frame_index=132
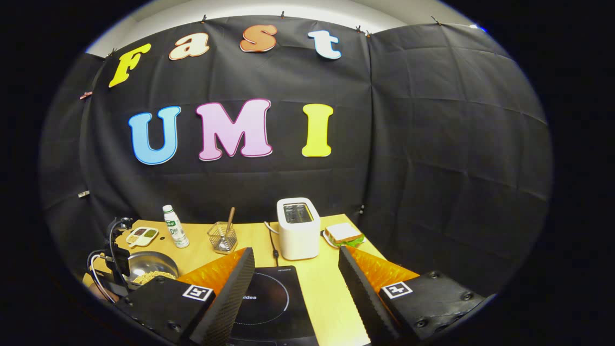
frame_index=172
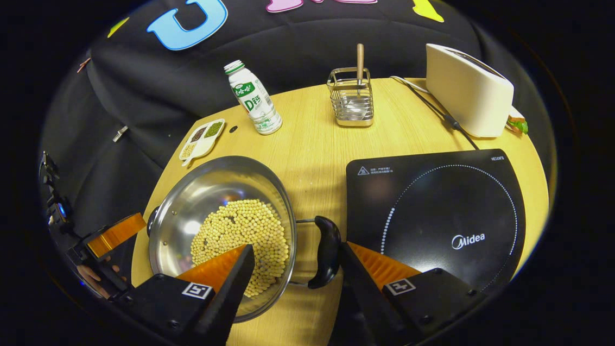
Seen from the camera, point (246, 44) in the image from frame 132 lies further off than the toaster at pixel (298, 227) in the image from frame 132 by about 21.5 cm.
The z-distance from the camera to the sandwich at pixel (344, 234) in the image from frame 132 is 58.2 cm.
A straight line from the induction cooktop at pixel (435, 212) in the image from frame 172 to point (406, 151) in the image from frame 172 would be 15.1 cm long.
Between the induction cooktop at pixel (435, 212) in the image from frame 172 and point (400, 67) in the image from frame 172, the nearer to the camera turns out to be the induction cooktop at pixel (435, 212) in the image from frame 172.
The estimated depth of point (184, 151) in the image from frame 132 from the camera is 72.5 cm.
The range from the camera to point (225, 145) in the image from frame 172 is 44.2 cm.
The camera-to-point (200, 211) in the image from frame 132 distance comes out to 81.7 cm.
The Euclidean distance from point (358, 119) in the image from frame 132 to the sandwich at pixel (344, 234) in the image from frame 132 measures 80.8 cm.
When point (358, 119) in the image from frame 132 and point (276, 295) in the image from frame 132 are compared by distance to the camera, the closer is point (276, 295) in the image from frame 132.
